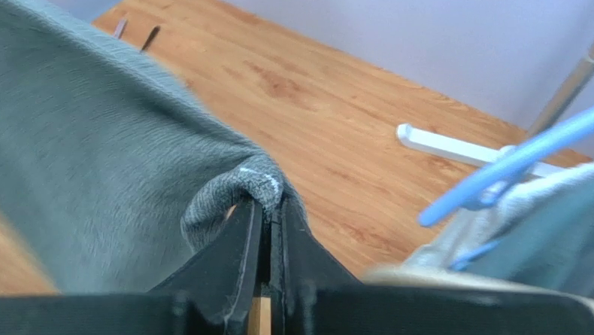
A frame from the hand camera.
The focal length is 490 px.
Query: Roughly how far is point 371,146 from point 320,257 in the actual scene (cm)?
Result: About 72.7 cm.
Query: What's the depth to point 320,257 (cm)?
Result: The camera is 9.5 cm from point 320,257.
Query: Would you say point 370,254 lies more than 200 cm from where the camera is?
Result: no
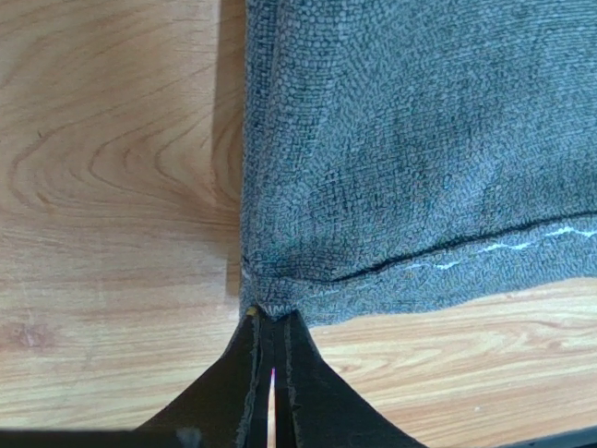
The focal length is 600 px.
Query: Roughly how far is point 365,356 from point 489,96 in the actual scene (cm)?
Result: About 9.6 cm.
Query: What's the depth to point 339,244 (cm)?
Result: The camera is 15.0 cm from point 339,244.
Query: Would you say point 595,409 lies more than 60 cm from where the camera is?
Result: no
